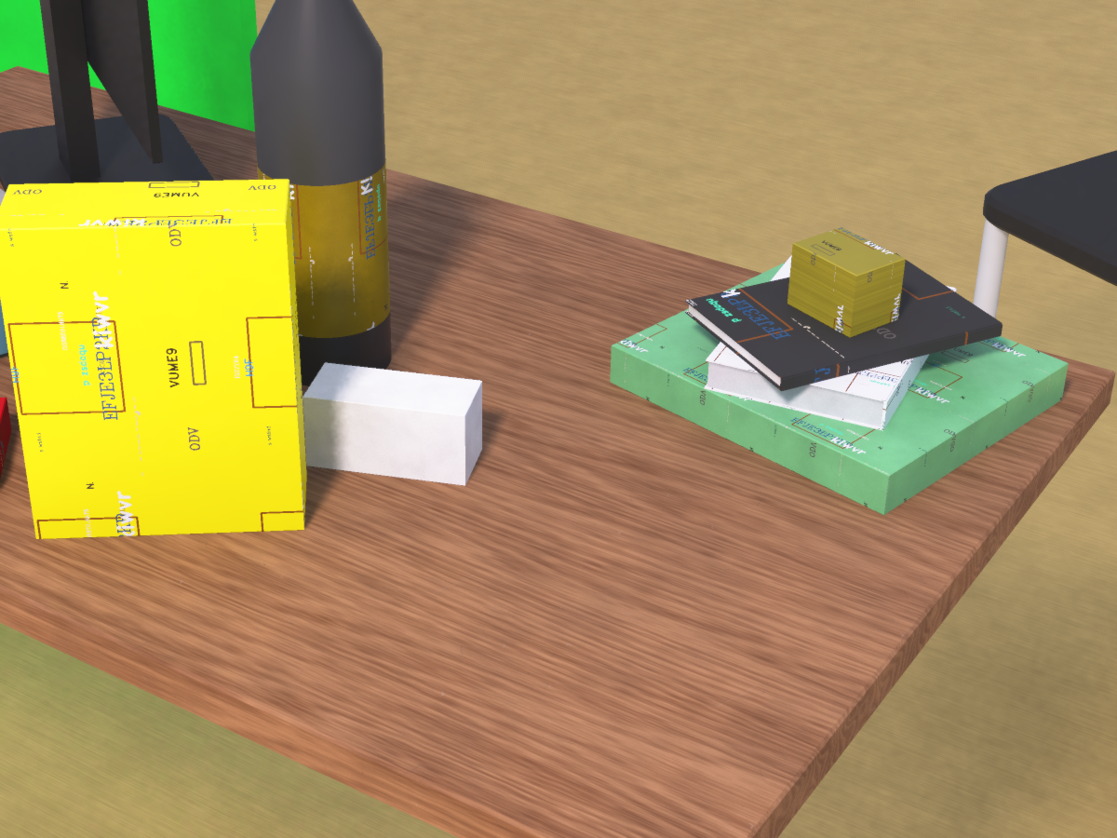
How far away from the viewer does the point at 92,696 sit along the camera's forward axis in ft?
6.641

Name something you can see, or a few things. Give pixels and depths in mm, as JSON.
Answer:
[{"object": "book", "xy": [827, 351], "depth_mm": 1259}]

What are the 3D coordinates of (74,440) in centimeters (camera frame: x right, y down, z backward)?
(-29.1, 1.3, -112.8)

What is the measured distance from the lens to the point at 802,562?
115.6 centimetres

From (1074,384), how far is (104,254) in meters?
0.699

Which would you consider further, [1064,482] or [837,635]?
[1064,482]

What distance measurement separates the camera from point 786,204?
3182mm

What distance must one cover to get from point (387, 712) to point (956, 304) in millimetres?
535

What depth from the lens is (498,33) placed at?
12.833 ft

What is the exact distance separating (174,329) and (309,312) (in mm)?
214

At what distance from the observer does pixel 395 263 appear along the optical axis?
1509mm

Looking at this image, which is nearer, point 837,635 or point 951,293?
point 837,635

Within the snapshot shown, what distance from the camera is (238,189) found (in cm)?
110.8

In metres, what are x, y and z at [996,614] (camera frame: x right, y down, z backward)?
(0.510, 0.227, -2.183)

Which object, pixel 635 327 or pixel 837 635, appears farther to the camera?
pixel 635 327

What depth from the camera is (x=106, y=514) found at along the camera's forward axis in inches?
45.54

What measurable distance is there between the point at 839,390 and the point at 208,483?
412 millimetres

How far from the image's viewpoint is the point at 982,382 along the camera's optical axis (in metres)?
1.293
